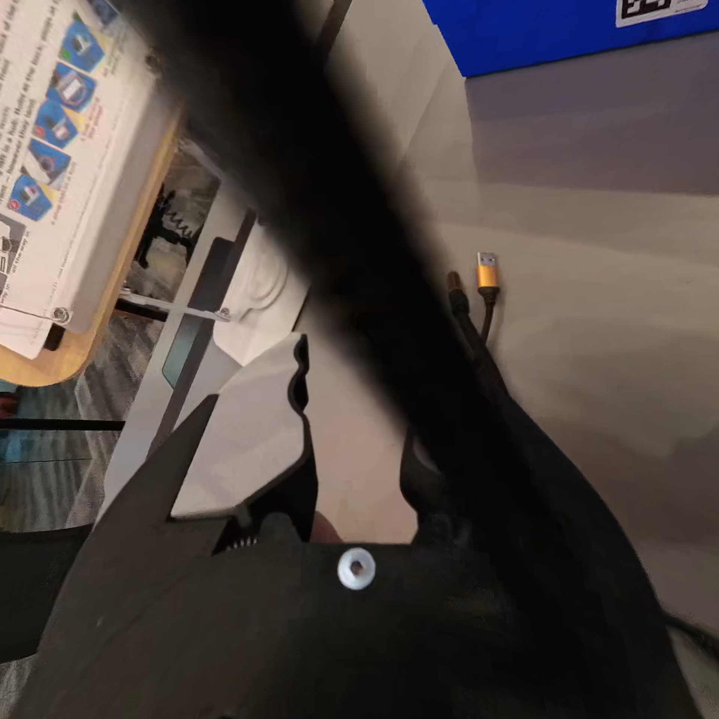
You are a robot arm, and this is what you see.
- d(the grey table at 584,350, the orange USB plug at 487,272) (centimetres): 8
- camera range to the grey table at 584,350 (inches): 7
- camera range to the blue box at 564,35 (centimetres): 20
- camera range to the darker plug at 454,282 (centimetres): 23
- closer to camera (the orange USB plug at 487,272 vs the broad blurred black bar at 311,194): broad blurred black bar
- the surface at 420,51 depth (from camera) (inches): 12
